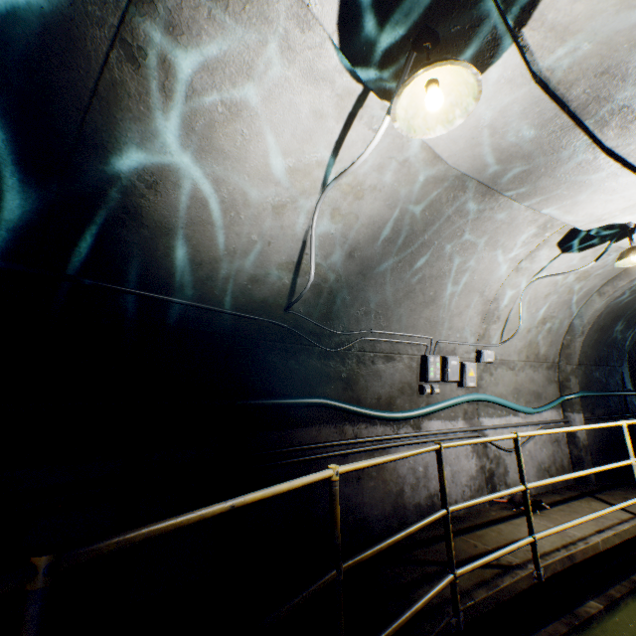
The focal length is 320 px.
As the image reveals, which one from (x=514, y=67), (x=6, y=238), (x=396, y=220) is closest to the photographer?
(x=6, y=238)

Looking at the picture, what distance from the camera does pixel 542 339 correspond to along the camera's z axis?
610 centimetres

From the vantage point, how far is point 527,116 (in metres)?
2.50

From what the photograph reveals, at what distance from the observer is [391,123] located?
2631mm

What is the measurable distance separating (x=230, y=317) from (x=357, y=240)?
1632 millimetres

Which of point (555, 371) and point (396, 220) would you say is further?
point (555, 371)

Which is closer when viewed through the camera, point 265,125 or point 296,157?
point 265,125

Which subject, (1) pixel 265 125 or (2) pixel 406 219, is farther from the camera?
(2) pixel 406 219

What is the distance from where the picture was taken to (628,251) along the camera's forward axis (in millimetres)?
3945

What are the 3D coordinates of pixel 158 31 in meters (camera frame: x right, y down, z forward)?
(-0.87, -1.57, 1.74)

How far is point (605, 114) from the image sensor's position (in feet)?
8.50

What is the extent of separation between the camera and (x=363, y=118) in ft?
8.36

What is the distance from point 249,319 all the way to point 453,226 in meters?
2.72

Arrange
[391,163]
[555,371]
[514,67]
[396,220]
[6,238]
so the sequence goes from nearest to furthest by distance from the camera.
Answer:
[6,238], [514,67], [391,163], [396,220], [555,371]

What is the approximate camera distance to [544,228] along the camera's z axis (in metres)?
4.29

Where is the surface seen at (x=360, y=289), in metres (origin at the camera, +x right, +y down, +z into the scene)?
(0.53, -0.35, 3.98)

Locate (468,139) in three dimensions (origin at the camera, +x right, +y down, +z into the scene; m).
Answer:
(1.28, -1.52, 2.71)

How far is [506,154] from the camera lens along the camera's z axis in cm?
288

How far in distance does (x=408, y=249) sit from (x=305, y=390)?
2.13 metres

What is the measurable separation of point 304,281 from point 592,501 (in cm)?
572

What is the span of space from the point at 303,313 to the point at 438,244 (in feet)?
6.57

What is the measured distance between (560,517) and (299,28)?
6.16m

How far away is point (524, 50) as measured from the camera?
6.94 feet
